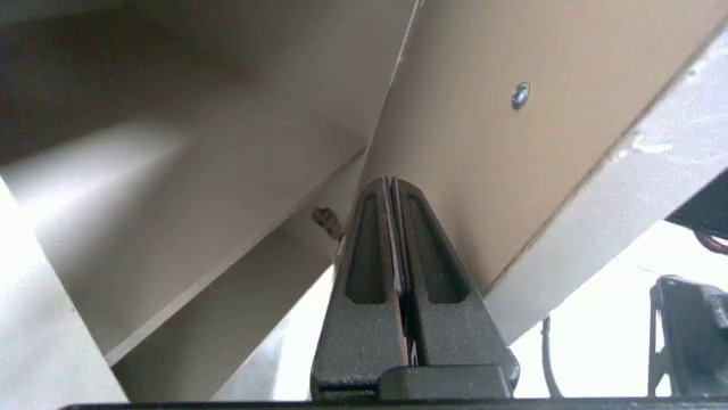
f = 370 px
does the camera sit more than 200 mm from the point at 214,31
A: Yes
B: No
A
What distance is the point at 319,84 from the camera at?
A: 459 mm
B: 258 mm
A
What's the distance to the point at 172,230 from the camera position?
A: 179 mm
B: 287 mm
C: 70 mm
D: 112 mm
B
